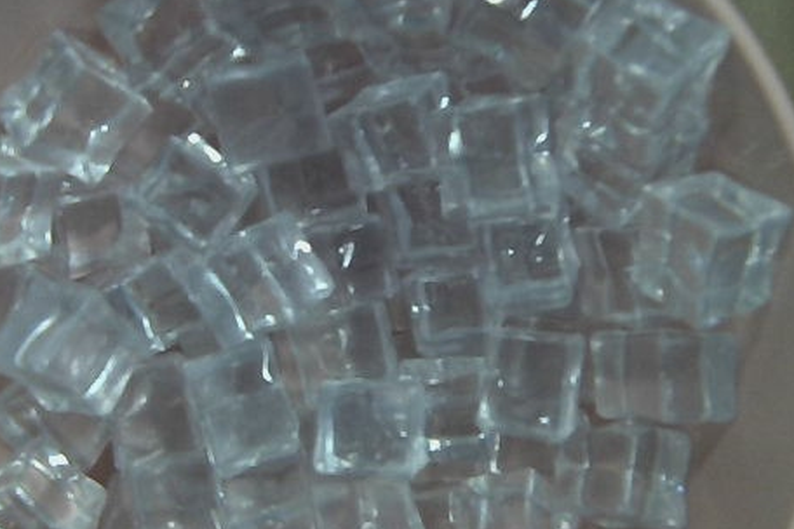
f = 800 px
[request] If the robot turned its wrist camera as little as possible so that the ice at column 70, row 113 ended up dead centre, would it turn left or right?
[reply] left
[request] For someone standing behind the camera and looking the same way, is the ice at column 70, row 113 to their left or right?
[reply] left
